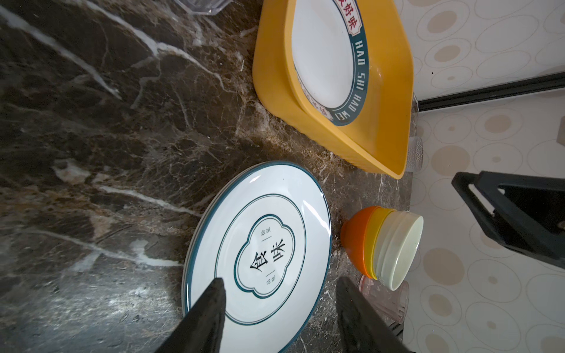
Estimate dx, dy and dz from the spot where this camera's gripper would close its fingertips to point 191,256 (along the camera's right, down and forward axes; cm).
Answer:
(-6.5, 0.5, 5.4)

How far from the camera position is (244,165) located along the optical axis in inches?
8.45

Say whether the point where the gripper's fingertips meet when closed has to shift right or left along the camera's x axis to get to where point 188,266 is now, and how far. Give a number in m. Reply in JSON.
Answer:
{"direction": "left", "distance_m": 0.067}

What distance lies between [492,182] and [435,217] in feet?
2.04

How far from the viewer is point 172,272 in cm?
16.7

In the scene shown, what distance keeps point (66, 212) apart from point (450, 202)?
0.90 meters

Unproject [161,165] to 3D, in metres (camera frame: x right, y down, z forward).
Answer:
(-0.095, -0.009, 0.160)

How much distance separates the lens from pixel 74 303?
128mm

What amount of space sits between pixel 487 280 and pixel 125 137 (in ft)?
2.91

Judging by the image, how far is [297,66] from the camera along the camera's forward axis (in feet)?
0.82

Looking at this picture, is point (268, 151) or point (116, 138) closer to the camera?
point (116, 138)

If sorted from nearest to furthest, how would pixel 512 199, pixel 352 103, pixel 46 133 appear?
pixel 46 133
pixel 512 199
pixel 352 103

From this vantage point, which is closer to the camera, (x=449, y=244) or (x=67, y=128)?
(x=67, y=128)

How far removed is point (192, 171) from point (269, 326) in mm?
179

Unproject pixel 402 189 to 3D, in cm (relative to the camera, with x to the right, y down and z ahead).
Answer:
(38.1, 3.7, 61.5)

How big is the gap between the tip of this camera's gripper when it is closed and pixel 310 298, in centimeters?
19.7

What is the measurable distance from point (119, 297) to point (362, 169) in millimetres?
383

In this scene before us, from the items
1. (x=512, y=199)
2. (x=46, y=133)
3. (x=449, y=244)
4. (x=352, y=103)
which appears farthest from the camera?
(x=449, y=244)

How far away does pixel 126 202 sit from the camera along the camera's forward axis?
145 mm

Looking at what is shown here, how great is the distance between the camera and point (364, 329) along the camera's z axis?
65mm

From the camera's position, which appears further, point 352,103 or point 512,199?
point 352,103

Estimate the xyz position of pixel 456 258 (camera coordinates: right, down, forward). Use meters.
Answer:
(0.560, 0.243, 0.625)

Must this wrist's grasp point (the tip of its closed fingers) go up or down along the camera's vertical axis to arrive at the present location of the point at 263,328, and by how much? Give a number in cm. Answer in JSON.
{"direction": "down", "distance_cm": 10.3}

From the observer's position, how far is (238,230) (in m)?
0.20

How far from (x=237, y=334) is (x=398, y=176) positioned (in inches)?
12.90

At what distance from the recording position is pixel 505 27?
47.6 centimetres

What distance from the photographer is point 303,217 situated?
262 millimetres
